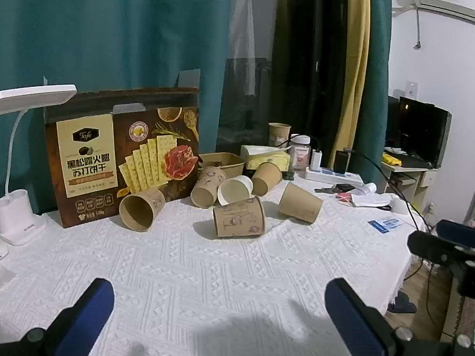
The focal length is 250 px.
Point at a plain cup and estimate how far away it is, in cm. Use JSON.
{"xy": [236, 189], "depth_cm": 53.9}
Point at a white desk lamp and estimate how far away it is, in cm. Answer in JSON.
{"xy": [17, 224], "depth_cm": 38.9}
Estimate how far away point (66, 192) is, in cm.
42.3
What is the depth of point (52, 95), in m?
0.290
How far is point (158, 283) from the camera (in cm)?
34.6
